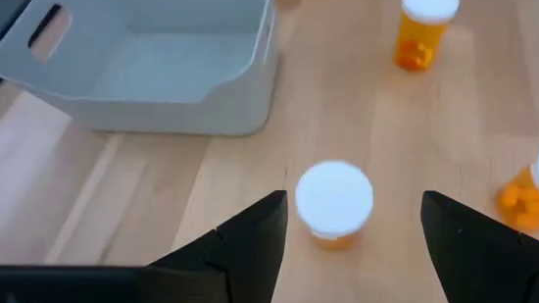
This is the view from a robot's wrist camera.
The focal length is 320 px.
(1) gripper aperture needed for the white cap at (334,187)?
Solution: 4.4 centimeters.
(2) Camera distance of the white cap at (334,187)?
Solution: 18.4 centimeters.
